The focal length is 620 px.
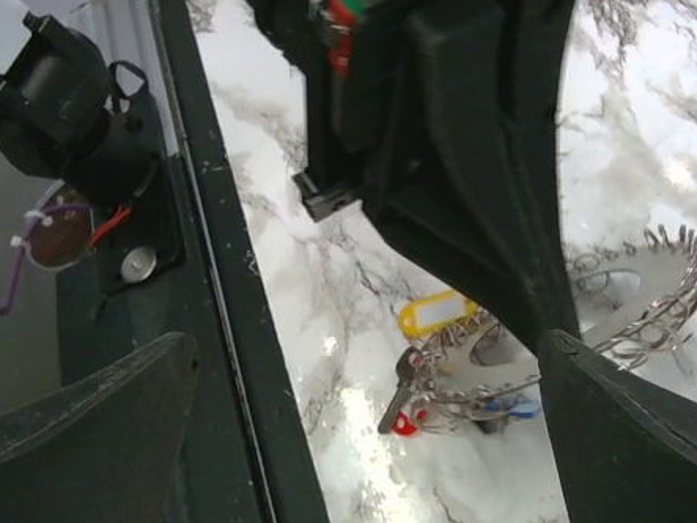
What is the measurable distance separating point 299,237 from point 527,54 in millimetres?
295

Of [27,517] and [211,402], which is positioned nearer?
[27,517]

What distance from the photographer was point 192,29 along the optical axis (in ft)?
1.970

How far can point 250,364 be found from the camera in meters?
0.404

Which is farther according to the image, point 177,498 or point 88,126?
point 88,126

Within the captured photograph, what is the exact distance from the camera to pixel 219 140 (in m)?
0.516

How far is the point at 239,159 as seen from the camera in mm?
492

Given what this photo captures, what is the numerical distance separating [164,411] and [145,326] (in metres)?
0.333

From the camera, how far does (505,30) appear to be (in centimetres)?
14.9

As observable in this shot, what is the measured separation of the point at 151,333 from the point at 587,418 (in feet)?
1.247

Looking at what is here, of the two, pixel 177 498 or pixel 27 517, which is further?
pixel 177 498

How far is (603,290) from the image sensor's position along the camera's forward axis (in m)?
0.335

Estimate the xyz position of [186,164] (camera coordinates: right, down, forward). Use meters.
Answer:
(-0.132, -0.079, 0.516)

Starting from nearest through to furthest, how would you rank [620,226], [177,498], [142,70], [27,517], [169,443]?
[27,517], [169,443], [620,226], [177,498], [142,70]

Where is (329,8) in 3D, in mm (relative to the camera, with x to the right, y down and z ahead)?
(-4, -57, 140)

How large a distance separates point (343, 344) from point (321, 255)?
6.8cm

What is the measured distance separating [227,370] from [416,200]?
0.815ft

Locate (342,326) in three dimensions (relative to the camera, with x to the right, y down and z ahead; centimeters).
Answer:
(-0.4, 4.1, 38.9)

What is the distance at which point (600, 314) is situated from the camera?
330 mm

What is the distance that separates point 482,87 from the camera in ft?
0.494

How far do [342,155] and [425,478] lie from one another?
201mm

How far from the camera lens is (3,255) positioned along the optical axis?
0.541 m

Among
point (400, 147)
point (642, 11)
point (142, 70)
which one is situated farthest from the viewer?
point (142, 70)
